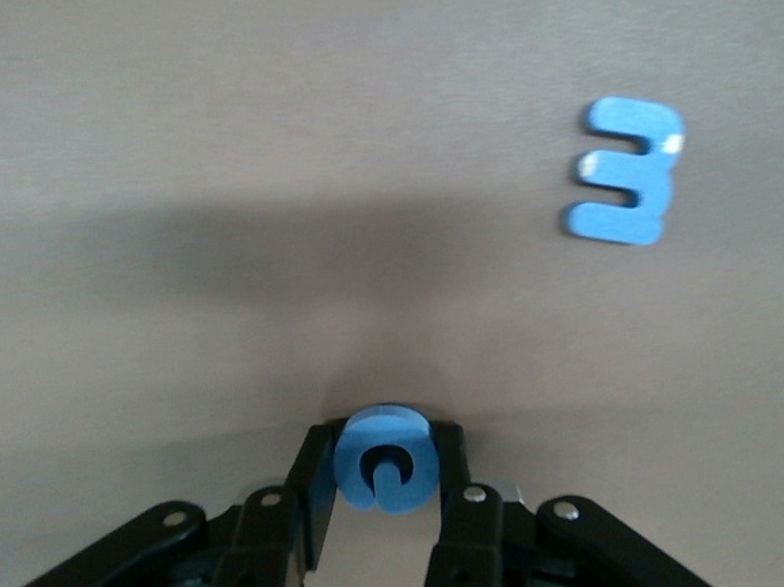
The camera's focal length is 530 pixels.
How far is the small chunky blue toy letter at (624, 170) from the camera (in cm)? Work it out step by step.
Physical span ≈ 2.5 cm
Endpoints: (578, 161), (671, 180)
Span in pixels = √((671 − 578)² + (180 − 161)²) = 95 px
Distance = focal length × physical span ÷ span in pixels = 530 × 2.5 ÷ 95 = 13.9 cm
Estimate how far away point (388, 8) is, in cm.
13.6
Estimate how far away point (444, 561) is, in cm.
8.8
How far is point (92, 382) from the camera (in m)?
0.158
